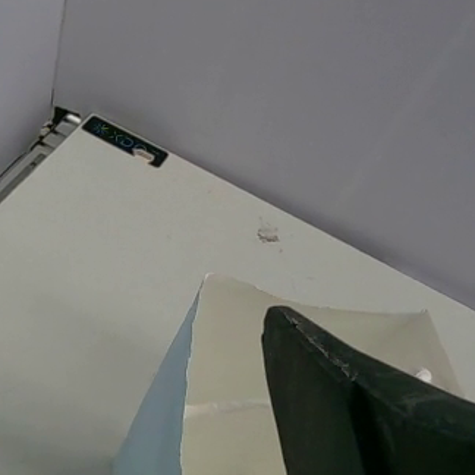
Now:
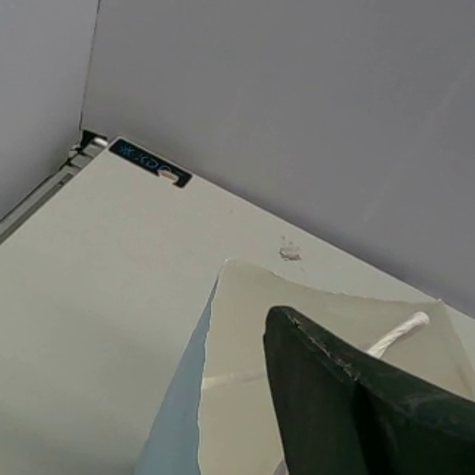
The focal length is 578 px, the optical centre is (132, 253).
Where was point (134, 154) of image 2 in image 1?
[108, 132]
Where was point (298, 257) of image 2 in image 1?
[276, 238]
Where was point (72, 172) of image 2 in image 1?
[45, 152]
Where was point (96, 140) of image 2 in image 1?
[68, 116]
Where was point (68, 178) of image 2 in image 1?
[40, 158]
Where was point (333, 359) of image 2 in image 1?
on the gripper
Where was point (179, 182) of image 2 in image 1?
[155, 161]
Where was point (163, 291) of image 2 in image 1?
[140, 277]
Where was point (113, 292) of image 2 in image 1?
[89, 280]
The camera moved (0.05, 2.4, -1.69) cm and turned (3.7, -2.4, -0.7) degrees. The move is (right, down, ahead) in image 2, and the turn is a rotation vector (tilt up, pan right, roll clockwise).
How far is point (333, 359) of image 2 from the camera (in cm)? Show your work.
Same point in image 1: it moves with the camera, so can't triangulate
Depth by eye ≈ 10.1 cm
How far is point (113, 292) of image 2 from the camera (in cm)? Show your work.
Same point in image 1: (89, 280)
Lens distortion: small
With the camera's turn undone = (89, 280) rotated by (-3.7, 2.4, 0.7) degrees = (113, 317)
Disparity in y = 317 − 292 = 25 px
Pixels from centre = 317 − 253 = 64 px
Depth = (focal length × move down − pixels from centre × move ahead) / disparity = (578 × 2.4 − 64 × (-1.69)) / 25 = (1387.2 − (-108.16)) / 25 = 1495.36 / 25 = 59.8 cm
